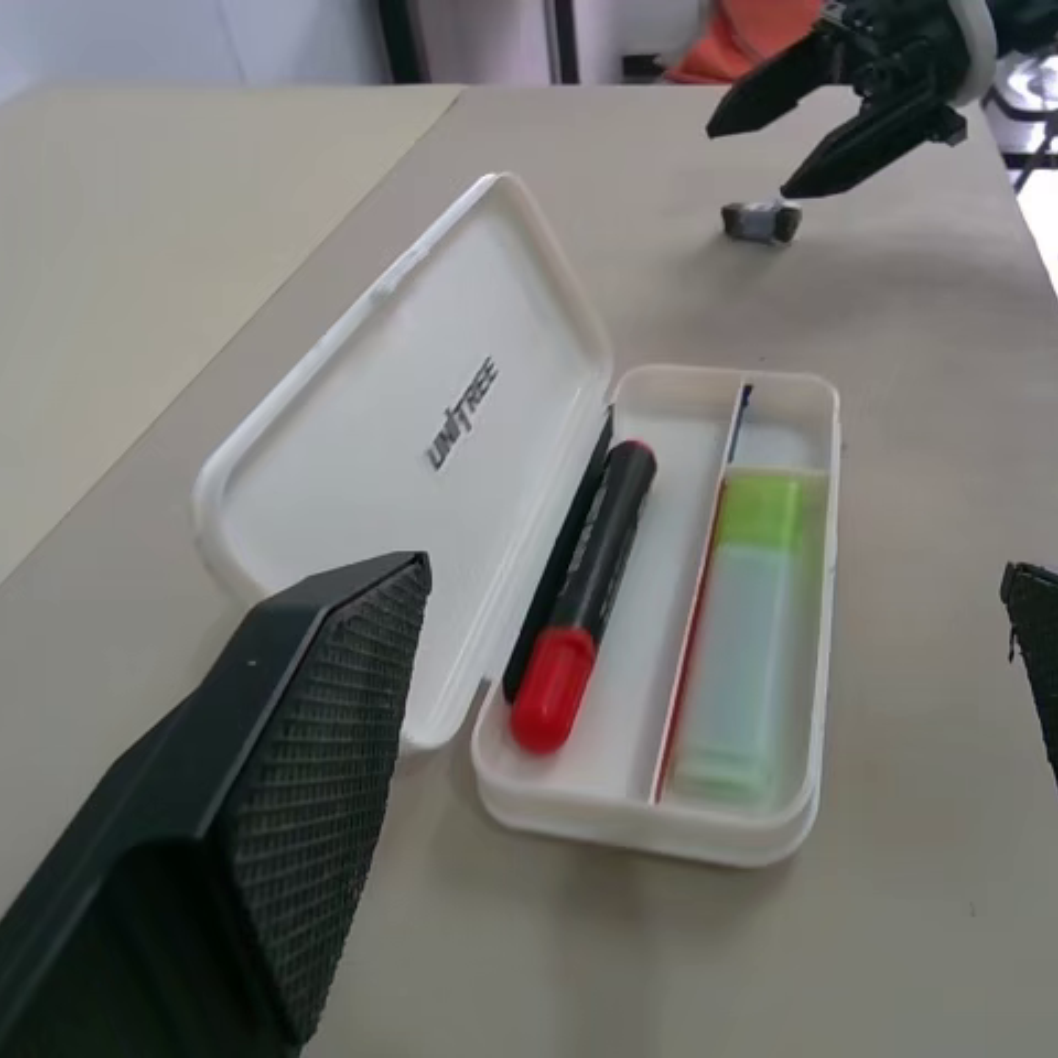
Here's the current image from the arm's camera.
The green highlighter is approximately 2.9 cm in width.
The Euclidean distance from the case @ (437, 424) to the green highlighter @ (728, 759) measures 12.2 cm.
